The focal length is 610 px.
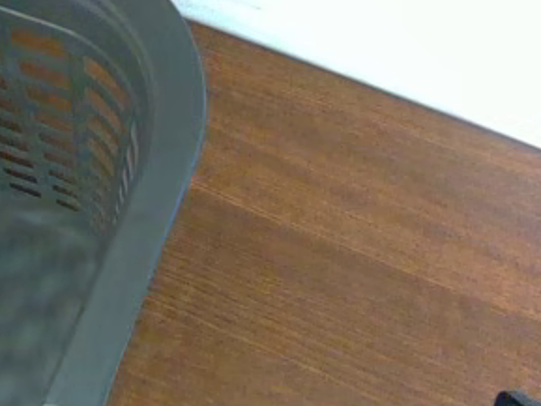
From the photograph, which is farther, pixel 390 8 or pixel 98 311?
pixel 390 8

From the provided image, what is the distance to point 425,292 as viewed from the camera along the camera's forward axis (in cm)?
50.0

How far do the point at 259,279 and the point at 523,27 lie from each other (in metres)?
0.260

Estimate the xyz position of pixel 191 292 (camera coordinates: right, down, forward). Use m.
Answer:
(-0.062, 0.069, 0.464)

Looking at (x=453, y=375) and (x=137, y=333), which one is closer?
(x=137, y=333)

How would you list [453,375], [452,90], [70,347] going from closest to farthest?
1. [70,347]
2. [453,375]
3. [452,90]

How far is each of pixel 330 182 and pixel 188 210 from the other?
0.397ft

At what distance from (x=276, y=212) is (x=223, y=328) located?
0.339 ft

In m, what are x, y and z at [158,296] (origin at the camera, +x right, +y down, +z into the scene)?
(-0.087, 0.072, 0.459)

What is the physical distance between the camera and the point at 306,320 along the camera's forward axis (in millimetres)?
475

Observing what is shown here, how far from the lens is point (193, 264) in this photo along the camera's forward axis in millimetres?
471

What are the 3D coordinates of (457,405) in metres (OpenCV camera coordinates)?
(0.139, 0.153, 0.476)

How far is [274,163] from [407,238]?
0.124m

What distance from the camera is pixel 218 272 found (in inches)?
18.63

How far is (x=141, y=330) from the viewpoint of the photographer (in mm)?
448

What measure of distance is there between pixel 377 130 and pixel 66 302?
296 millimetres

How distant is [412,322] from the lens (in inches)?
19.29

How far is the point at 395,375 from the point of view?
474 mm

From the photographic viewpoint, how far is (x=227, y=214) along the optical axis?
49.0 centimetres

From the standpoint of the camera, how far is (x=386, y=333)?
48.3cm

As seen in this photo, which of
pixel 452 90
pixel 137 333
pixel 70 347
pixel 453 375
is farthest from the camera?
pixel 452 90

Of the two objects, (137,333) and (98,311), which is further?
(137,333)

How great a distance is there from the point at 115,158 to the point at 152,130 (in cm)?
8.8
